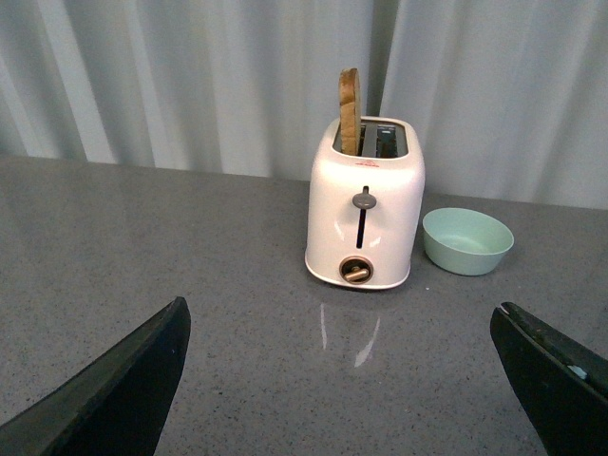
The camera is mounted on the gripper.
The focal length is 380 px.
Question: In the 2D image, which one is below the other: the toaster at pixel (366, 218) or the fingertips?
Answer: The fingertips.

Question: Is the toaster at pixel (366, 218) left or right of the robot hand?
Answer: Right.

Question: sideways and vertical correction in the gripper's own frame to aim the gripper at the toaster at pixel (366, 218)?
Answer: Right by 5.7cm, down by 11.7cm.

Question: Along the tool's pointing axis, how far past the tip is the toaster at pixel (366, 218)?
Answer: Roughly 27.6cm.

